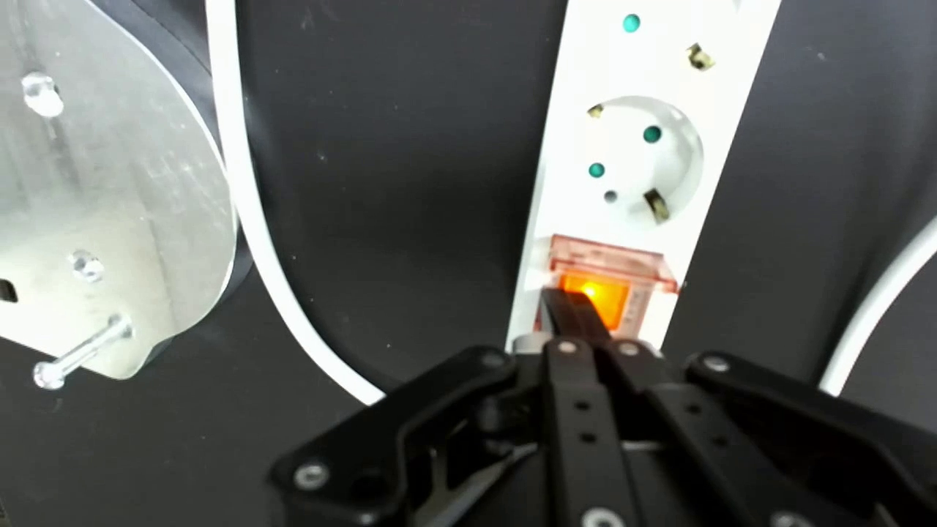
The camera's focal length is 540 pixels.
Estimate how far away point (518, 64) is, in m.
0.18
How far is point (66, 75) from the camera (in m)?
0.19
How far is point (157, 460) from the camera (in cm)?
30.5
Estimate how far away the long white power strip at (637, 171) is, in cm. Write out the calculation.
Actual size ≈ 5.6 cm
Edges: (541, 154), (716, 186)
Apparent size = √((716 − 541)² + (186 − 154)²) = 178 px
Depth = focal length × actual size ÷ apparent size = 540 × 5.6 ÷ 178 = 17.0 cm
